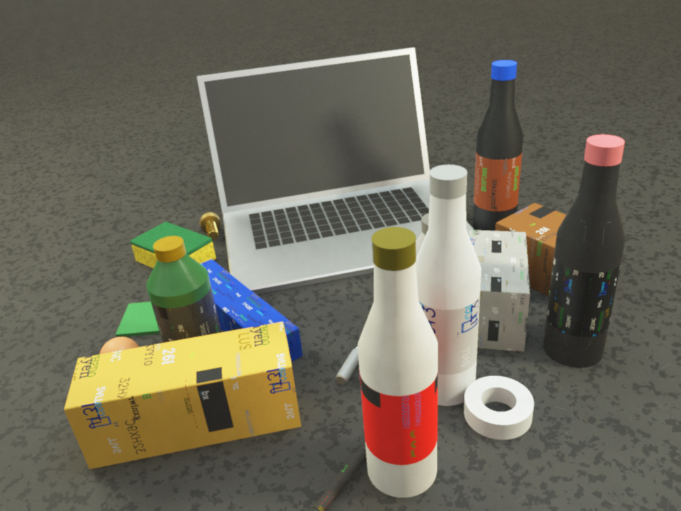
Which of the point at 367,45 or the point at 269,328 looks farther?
the point at 367,45

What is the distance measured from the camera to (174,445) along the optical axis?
55.9 cm

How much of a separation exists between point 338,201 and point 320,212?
1.75 inches

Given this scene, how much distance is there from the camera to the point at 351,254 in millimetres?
817

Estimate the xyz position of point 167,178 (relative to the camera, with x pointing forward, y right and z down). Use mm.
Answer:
(1119, -319, -142)

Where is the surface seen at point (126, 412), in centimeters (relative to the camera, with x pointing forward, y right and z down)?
(52.9, -18.6, 13.7)

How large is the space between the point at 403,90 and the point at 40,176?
719mm

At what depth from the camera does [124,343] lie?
643 mm

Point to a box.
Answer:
(502, 289)

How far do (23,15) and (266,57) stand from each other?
6.113ft

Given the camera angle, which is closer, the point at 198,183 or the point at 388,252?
the point at 388,252

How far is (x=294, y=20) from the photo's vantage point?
7.717 ft

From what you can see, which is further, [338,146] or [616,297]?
[338,146]

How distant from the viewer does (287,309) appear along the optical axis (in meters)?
0.74

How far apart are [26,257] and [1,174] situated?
1.289ft

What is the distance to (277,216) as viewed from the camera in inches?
36.51

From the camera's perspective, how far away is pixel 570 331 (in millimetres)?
598

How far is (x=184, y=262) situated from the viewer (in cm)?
61.5
